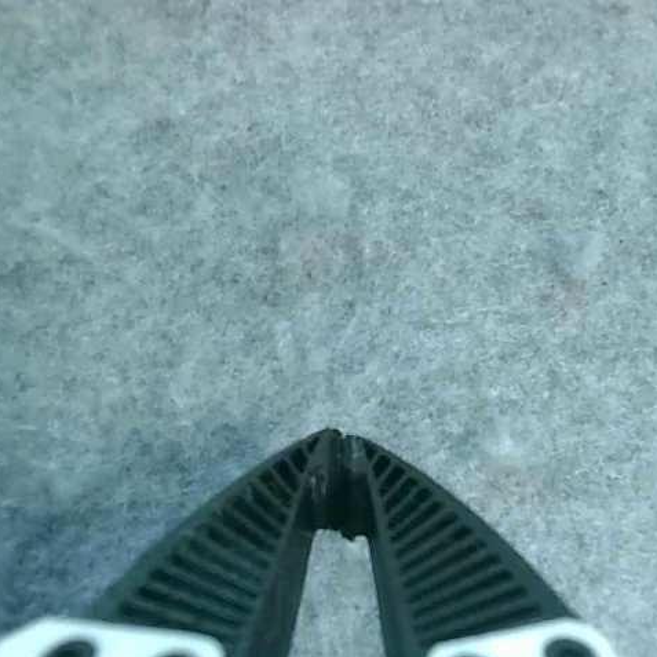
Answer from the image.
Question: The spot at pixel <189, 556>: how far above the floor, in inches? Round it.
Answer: 2

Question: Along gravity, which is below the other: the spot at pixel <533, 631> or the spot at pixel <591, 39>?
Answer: spot at pixel <591, 39>

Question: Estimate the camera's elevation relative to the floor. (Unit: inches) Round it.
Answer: 6

